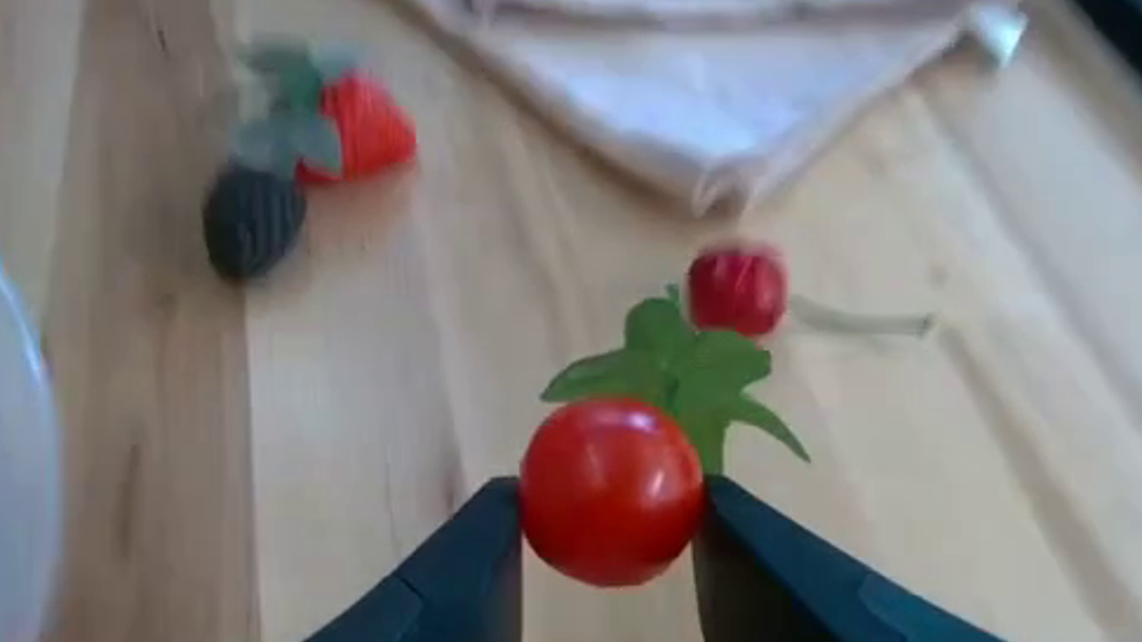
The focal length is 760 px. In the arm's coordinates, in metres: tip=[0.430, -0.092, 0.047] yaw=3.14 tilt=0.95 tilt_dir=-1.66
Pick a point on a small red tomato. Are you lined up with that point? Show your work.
Small red tomato: at (612, 492)
Spot straight below the gripper: (619, 511)
Offset right in the picture ≈ -0.004 m
Offset up in the picture ≈ -0.005 m (measured in the arm's xy plane; from this camera angle, the point appears above the landing spot)
Picture right, in the arm's axes = (cos(yaw), sin(yaw)) = (cos(3.14), sin(3.14)) = (-1.000, 0.002)
Picture up, in the arm's axes = (-sin(yaw), cos(yaw)) = (-0.002, -1.000)
Move = offset right × picture right + offset up × picture up = -0.004 × (-1.000, 0.002) + (-0.005) × (-0.002, -1.000) = (0.004, 0.005) m
New position = tip + move = (0.430, -0.092) + (0.004, 0.005) = (0.434, -0.087) m
Distance to move = √(0.004² + 0.005²) = 0.006 m
Lined up (within 0.02 m)? 0.006 < 0.02, so yes
